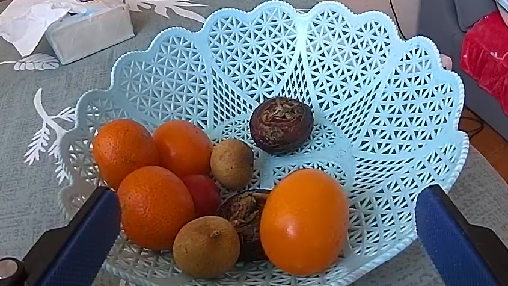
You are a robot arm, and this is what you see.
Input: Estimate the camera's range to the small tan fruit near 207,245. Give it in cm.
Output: about 13.6 cm
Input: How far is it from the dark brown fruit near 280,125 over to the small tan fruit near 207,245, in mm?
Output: about 96 mm
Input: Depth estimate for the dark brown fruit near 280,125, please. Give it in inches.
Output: about 8.5 in
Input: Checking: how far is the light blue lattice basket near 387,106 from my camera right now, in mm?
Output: about 218 mm
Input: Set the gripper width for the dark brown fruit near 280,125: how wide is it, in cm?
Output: about 3.8 cm
